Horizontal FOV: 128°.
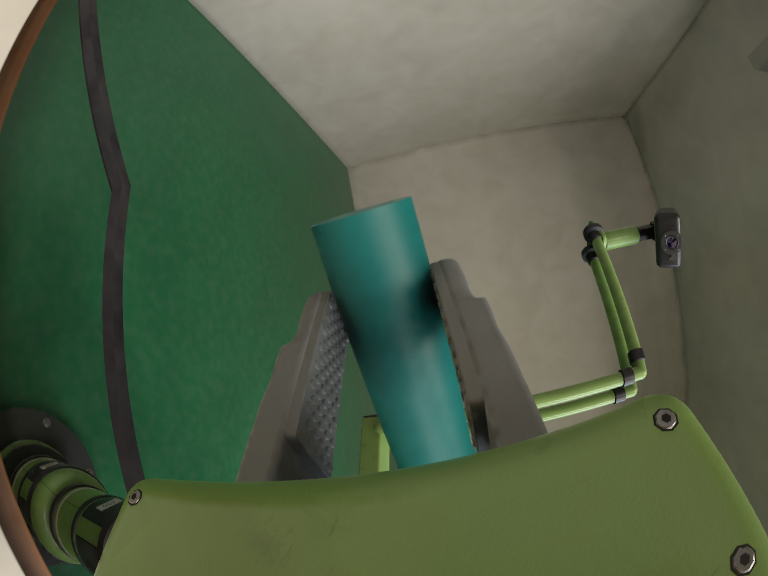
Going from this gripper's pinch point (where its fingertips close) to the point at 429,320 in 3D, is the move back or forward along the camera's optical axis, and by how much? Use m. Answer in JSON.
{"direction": "back", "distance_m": 0.021}

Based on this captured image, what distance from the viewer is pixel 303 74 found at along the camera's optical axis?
2.347 meters

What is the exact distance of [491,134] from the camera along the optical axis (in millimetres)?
3918

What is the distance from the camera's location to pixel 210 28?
1.539 m

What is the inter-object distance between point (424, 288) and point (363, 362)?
38 mm

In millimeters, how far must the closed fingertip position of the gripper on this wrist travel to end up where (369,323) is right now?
29

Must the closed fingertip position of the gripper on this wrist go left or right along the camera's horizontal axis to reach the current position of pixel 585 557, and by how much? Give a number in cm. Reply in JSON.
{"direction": "right", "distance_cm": 2.1}

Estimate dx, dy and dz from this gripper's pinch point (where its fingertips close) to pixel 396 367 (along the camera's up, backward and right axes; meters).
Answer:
(-0.030, 0.022, 0.003)

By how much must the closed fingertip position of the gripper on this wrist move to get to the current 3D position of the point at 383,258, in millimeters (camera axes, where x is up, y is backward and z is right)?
(9, 33, -1)

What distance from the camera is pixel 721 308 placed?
2.399m

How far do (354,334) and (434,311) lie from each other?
31 millimetres

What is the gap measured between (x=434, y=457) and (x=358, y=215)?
107 millimetres

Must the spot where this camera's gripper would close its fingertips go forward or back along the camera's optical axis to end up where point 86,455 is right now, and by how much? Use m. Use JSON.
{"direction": "forward", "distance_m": 0.458}

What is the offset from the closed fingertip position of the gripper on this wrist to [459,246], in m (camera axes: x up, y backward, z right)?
(0.489, -3.814, 0.890)

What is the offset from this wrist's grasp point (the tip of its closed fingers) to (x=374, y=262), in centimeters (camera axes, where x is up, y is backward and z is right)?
(0.7, 3.3, -0.4)

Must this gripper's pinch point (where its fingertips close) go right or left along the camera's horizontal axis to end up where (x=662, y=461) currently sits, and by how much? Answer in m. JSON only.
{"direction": "right", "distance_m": 0.035}

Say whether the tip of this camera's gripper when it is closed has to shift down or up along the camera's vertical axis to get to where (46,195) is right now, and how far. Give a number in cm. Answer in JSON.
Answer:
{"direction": "up", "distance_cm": 27.5}

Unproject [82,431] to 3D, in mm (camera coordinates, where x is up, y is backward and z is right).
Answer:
(-410, -648, -861)

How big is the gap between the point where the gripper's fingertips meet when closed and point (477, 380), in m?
0.080

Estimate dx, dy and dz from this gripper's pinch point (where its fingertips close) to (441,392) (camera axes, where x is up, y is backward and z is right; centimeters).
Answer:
(-4.3, 1.4, 2.2)
